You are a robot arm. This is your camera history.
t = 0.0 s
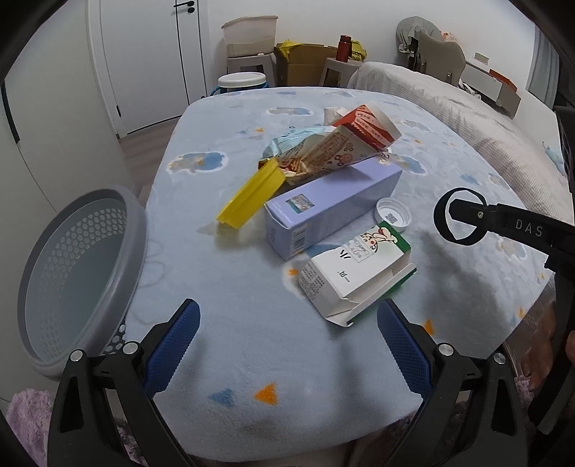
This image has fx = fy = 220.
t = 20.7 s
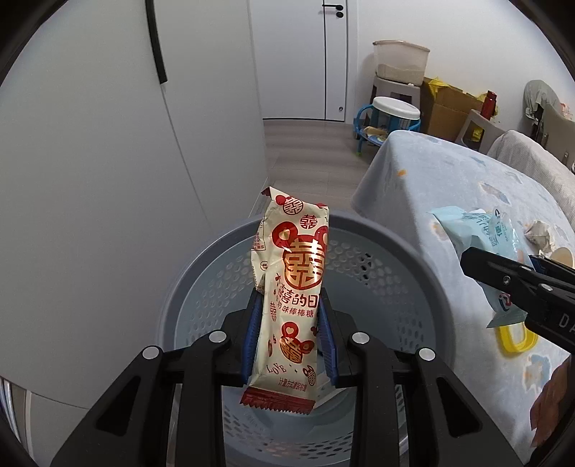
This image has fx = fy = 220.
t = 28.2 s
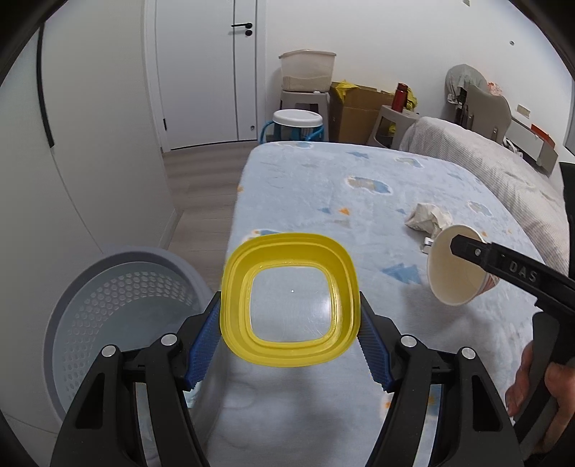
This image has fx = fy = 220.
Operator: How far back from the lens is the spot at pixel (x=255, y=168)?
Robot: 406 mm
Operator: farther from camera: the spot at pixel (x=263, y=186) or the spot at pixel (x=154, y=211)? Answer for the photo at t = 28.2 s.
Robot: the spot at pixel (x=154, y=211)
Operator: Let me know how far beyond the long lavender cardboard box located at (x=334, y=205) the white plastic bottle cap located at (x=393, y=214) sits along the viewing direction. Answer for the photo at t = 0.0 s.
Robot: 55 mm
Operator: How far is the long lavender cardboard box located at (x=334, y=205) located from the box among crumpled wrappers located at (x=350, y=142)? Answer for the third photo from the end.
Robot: 54 mm
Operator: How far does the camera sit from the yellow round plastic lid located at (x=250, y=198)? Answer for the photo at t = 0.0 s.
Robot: 156 mm
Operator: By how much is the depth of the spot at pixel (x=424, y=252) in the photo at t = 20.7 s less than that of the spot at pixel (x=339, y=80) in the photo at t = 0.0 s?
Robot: 841 mm
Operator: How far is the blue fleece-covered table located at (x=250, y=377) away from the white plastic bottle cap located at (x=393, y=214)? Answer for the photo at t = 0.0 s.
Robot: 206 mm
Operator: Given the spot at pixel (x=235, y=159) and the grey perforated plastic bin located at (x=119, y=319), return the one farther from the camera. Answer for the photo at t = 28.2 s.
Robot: the spot at pixel (x=235, y=159)
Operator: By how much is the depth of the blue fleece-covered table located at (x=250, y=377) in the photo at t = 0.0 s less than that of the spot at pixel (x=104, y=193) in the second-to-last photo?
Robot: 101 mm
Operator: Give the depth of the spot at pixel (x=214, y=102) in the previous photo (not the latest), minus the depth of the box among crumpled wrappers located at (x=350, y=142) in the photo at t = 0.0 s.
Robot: 296 mm
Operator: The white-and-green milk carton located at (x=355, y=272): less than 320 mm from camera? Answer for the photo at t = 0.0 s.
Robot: yes
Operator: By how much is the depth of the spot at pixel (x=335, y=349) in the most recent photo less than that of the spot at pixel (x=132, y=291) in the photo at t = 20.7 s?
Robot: 212 mm
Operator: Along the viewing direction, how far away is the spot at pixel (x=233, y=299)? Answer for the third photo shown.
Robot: 115 mm
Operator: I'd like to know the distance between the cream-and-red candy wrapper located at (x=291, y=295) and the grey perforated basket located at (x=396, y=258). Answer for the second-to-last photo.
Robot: 153 mm
